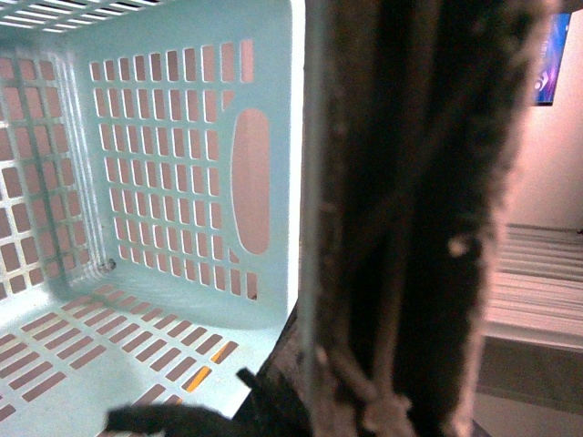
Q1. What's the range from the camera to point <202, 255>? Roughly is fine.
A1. About 31 centimeters

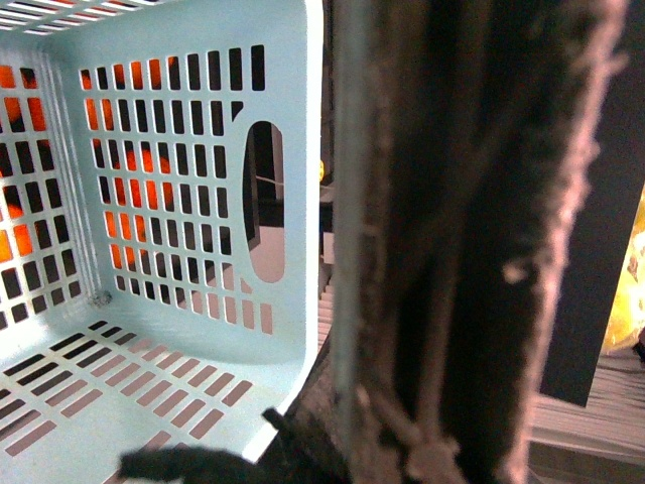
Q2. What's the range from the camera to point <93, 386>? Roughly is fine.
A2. About 28 centimeters

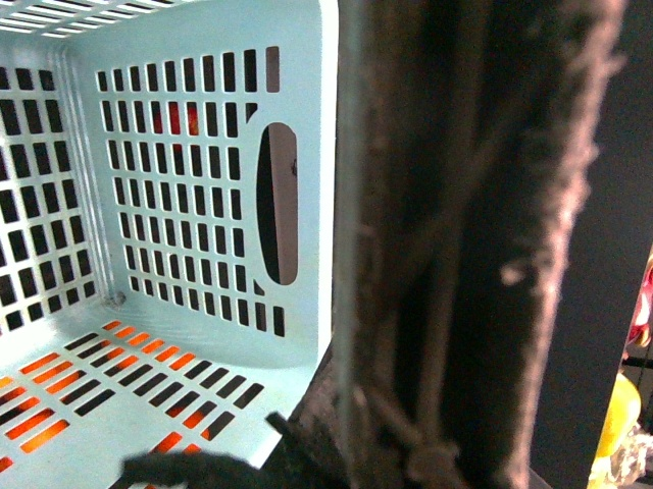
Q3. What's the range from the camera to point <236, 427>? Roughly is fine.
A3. About 25 centimeters

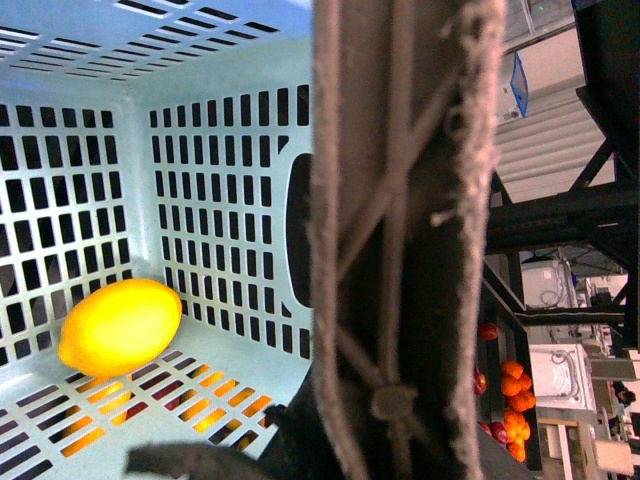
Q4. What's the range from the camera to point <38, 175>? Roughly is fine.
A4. About 26 centimeters

